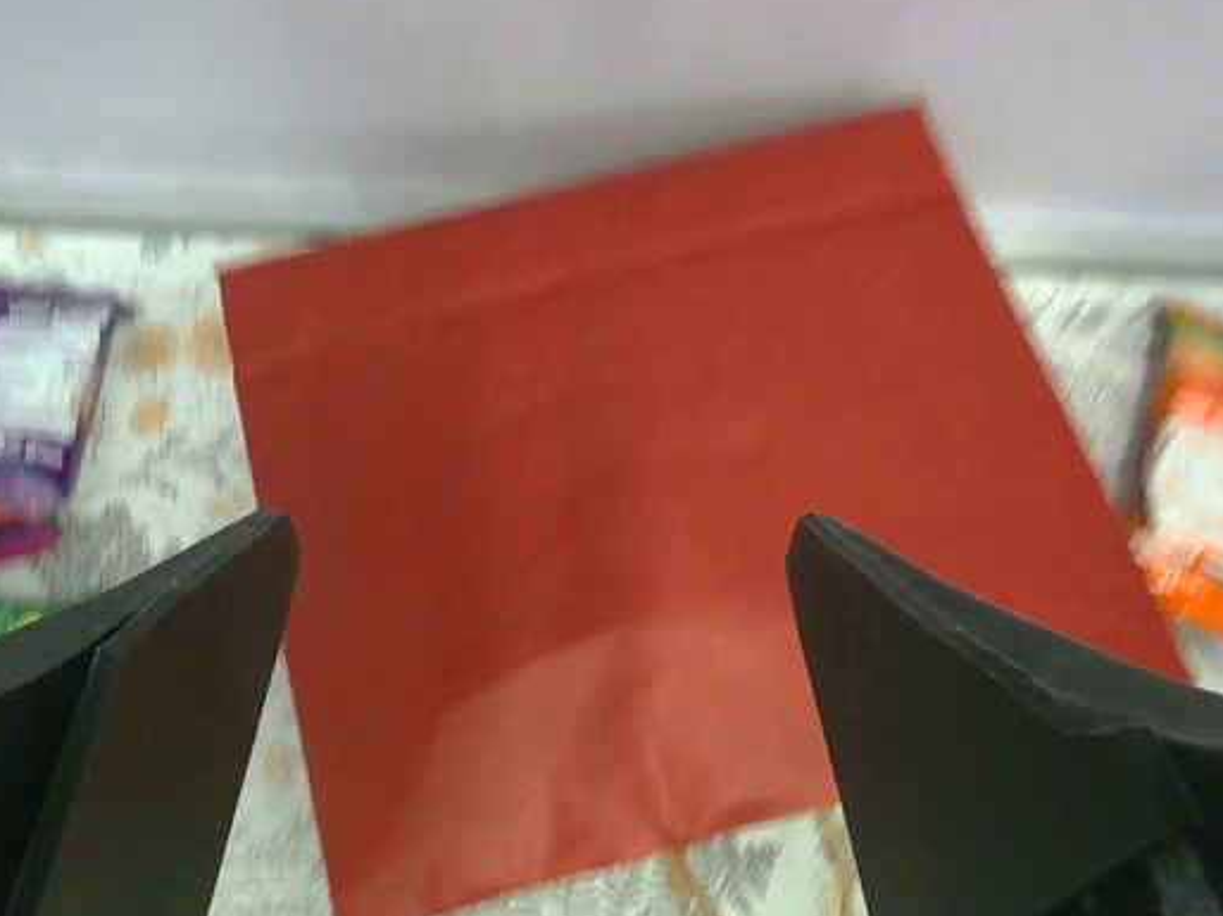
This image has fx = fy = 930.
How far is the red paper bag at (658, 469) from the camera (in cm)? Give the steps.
True size: about 25.0 cm
Endpoints: (573, 189), (764, 818)
Size in pixels = sqrt((764 - 573)^2 + (818 - 189)^2) = 657 px
Distance = focal length * true size / size in pixels = 930 * 25.0 / 657 = 35.4 cm
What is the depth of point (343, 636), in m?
0.326
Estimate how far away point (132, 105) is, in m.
0.464
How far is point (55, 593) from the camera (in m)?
0.451
